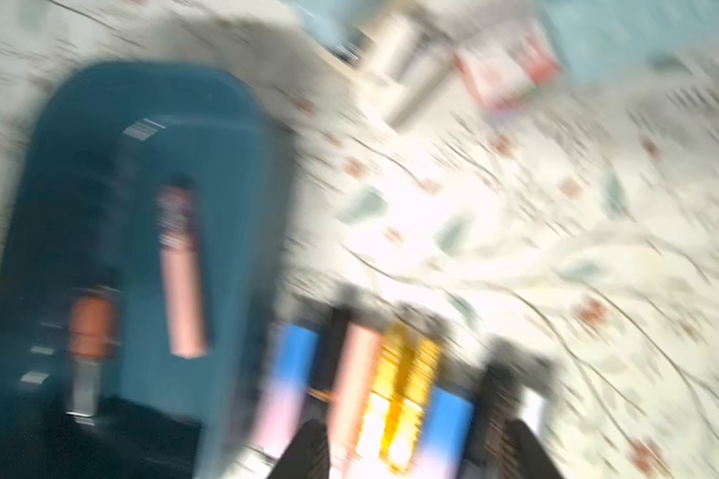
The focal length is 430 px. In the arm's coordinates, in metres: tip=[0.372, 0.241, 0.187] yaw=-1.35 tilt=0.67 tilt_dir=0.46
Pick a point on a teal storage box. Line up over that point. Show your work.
Teal storage box: pixel (89, 194)
Going straight down, the gripper lands at: (474, 345)
Offset right in the picture: about -0.252 m
Offset up in the picture: about 0.087 m
Picture right, in the arm's axes = (cos(yaw), sin(yaw)) = (cos(-1.35), sin(-1.35)) = (0.219, -0.976)
Picture up, in the arm's axes = (-sin(yaw), cos(yaw)) = (0.976, 0.219)
Move = offset right * picture right + offset up * picture up = -0.252 * (0.219, -0.976) + 0.087 * (0.976, 0.219) = (0.030, 0.265) m
Target = tip + move = (0.372, 0.241) + (0.030, 0.265) = (0.402, 0.506) m
Length of the move = sqrt(0.030^2 + 0.265^2) = 0.267 m
Lined up to begin with (within 0.02 m)? 0.267 >= 0.02, so no
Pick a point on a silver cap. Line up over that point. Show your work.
Silver cap: pixel (86, 387)
Going straight down, the gripper lands at: (474, 345)
Offset right in the picture: about -0.252 m
Offset up in the picture: about -0.030 m
Picture right, in the arm's axes = (cos(yaw), sin(yaw)) = (cos(-1.35), sin(-1.35)) = (0.219, -0.976)
Picture up, in the arm's axes = (-sin(yaw), cos(yaw)) = (0.976, 0.219)
Move = offset right * picture right + offset up * picture up = -0.252 * (0.219, -0.976) + (-0.030) * (0.976, 0.219) = (-0.084, 0.239) m
Target = tip + move = (0.372, 0.241) + (-0.084, 0.239) = (0.288, 0.480) m
Length of the move = sqrt((-0.084)^2 + 0.239^2) = 0.253 m
Lined up to begin with (within 0.02 m)? 0.253 >= 0.02, so no
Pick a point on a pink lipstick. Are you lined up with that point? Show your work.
Pink lipstick: pixel (183, 275)
Going straight down, the gripper lands at: (474, 345)
Offset right in the picture: about -0.188 m
Offset up in the picture: about 0.038 m
Picture right, in the arm's axes = (cos(yaw), sin(yaw)) = (cos(-1.35), sin(-1.35)) = (0.219, -0.976)
Picture up, in the arm's axes = (-sin(yaw), cos(yaw)) = (0.976, 0.219)
Move = offset right * picture right + offset up * picture up = -0.188 * (0.219, -0.976) + 0.038 * (0.976, 0.219) = (-0.004, 0.192) m
Target = tip + move = (0.372, 0.241) + (-0.004, 0.192) = (0.368, 0.433) m
Length of the move = sqrt((-0.004)^2 + 0.192^2) = 0.192 m
Lined up (within 0.02 m)? 0.192 >= 0.02, so no
